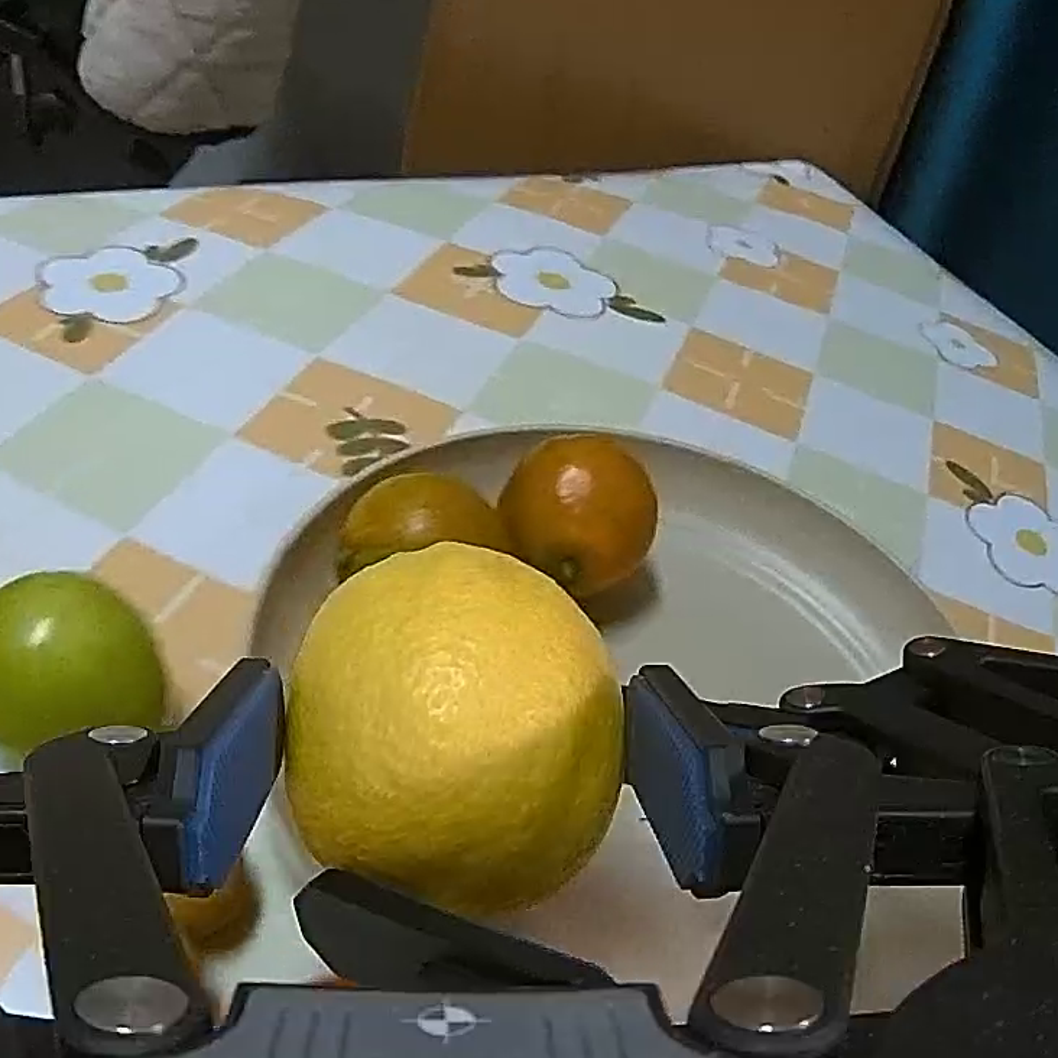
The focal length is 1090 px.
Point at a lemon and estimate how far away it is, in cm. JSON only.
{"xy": [454, 690], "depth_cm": 14.2}
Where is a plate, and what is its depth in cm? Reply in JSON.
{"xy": [759, 591], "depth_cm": 30.7}
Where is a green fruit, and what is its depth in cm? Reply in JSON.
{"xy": [52, 656], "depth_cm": 20.7}
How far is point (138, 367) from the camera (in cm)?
35.2
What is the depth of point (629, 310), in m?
0.441
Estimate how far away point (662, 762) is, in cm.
12.7
